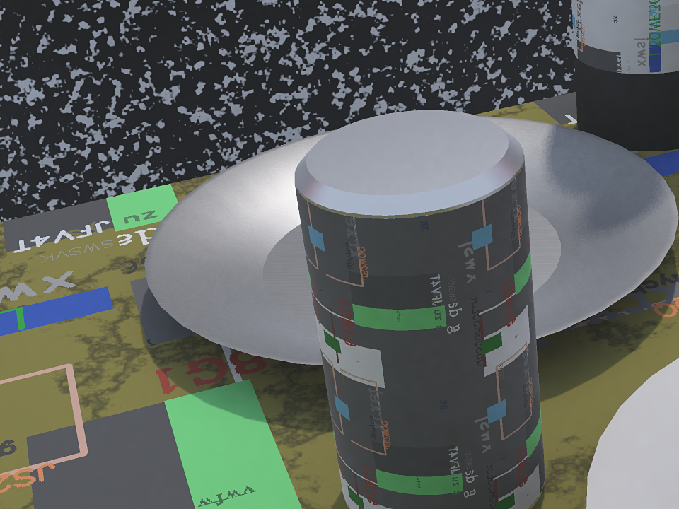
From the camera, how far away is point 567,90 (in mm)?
1038

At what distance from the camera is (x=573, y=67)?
3.380 feet

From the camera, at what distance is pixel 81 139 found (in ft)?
3.12

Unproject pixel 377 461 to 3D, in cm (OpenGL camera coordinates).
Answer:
(1.1, -6.2, -39.8)

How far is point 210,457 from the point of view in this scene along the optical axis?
1.534ft

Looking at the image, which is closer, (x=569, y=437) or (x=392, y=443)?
(x=392, y=443)

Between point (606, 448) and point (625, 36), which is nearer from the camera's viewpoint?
point (606, 448)

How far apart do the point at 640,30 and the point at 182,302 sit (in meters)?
0.25

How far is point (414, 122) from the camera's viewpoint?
1.298 ft

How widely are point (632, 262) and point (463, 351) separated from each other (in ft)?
0.54

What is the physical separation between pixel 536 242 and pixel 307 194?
219 mm

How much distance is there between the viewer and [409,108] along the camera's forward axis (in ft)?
3.31

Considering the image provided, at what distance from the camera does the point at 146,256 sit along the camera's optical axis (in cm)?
56.4

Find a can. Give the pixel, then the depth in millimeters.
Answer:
[425, 310], 366 millimeters

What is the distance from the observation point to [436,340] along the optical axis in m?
0.37

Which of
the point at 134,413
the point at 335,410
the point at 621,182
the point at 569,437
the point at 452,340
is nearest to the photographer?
the point at 452,340

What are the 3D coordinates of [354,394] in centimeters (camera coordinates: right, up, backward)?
(0.4, -4.1, -39.0)

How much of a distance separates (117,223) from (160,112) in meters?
0.32
